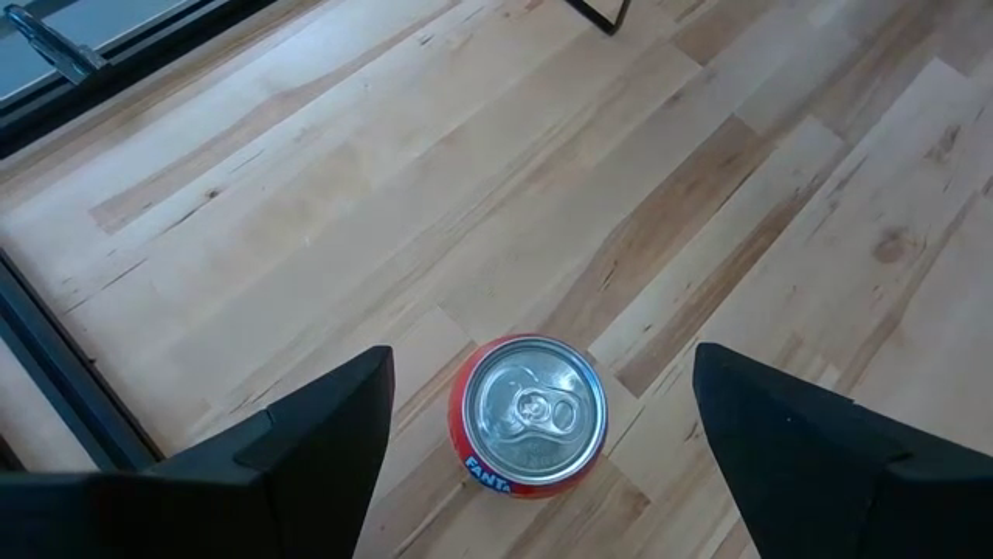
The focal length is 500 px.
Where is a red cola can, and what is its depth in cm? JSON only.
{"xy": [529, 398], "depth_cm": 18.8}
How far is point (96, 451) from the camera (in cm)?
26.2
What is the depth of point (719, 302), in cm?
34.1
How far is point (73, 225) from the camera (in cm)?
32.0
